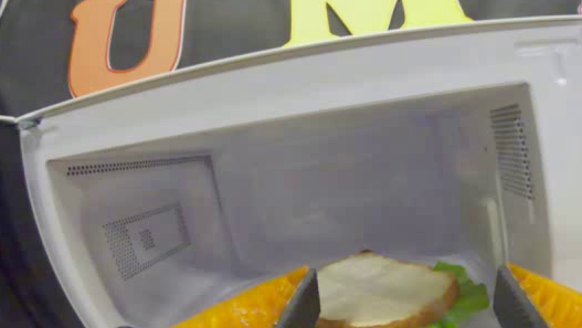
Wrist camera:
depth of the spot at (x=444, y=39): 0.132 m
estimated depth of the spot at (x=113, y=239): 0.259 m
the spot at (x=234, y=12) / the spot at (x=113, y=239) distance: 0.487 m
